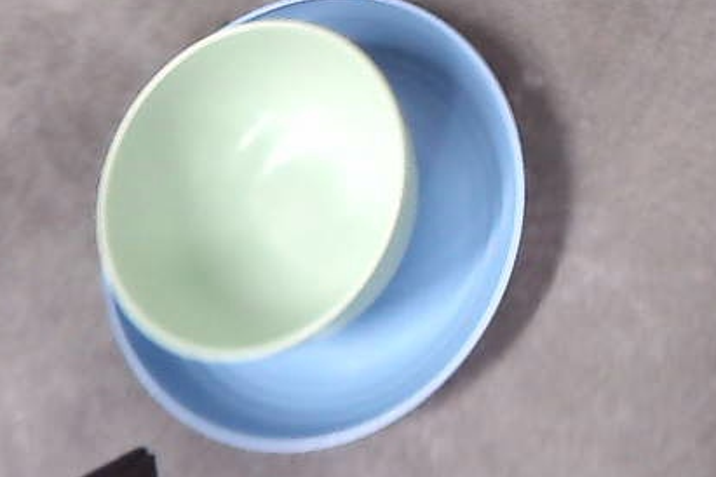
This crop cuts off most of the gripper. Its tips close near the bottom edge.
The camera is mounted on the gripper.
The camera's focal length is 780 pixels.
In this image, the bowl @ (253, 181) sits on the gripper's left.
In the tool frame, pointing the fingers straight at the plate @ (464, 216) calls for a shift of 0.8 centimetres to the right and 2.0 centimetres down.
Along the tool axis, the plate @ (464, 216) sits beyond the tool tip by 21.0 centimetres.
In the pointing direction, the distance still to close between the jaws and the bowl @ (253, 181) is 24.5 centimetres.
